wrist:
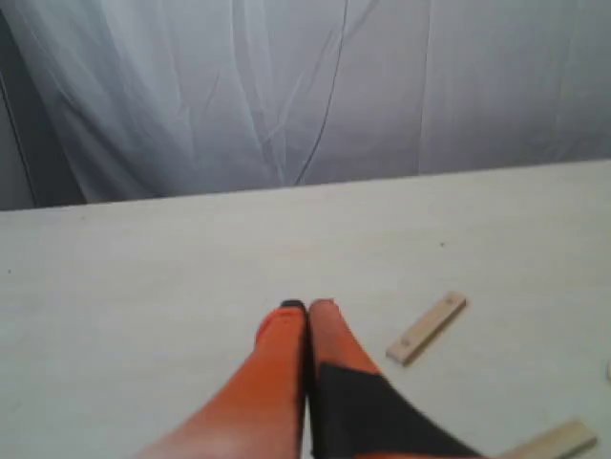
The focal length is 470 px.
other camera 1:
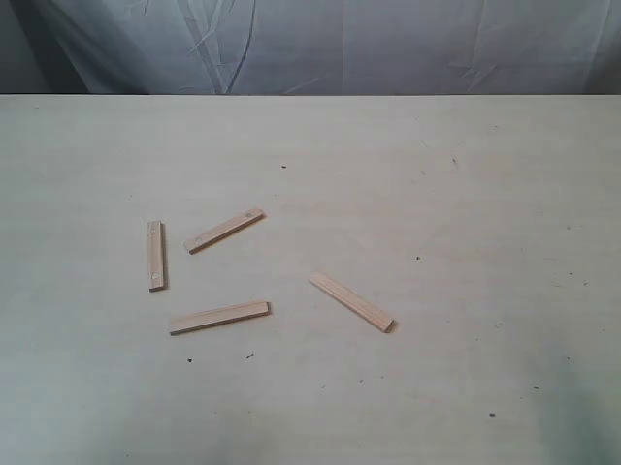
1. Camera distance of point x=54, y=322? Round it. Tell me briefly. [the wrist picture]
0.44 meters, roughly.
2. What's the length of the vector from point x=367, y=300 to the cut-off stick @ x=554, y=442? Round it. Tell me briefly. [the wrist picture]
Around 0.19 meters.
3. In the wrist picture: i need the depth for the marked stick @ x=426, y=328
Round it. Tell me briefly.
Depth: 0.42 meters.
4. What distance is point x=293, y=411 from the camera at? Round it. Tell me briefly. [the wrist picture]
0.07 meters.
